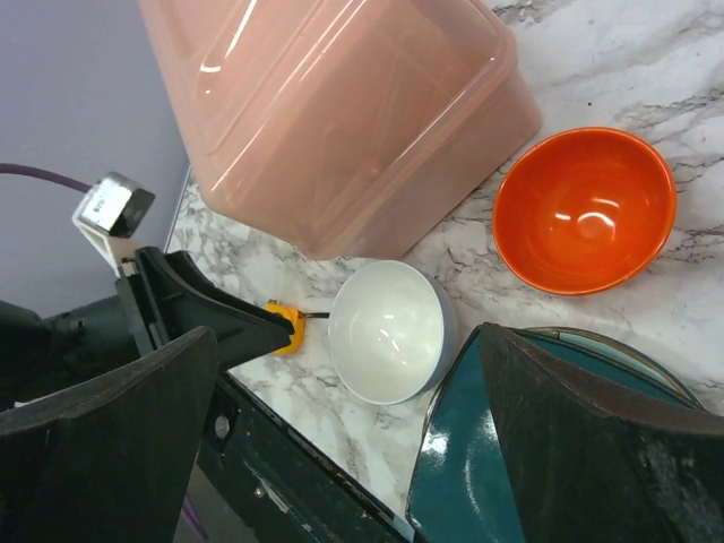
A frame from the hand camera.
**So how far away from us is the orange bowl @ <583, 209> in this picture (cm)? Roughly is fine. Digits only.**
31

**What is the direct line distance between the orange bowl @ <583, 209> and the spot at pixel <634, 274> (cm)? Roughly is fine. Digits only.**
7

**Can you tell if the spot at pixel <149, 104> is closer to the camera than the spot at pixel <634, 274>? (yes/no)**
no

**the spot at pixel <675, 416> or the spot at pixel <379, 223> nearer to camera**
spot at pixel <675, 416>

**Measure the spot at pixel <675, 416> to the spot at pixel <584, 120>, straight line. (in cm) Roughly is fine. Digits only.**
34

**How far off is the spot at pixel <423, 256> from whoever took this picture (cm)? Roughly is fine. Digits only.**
42

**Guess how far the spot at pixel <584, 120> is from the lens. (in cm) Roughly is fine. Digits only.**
35

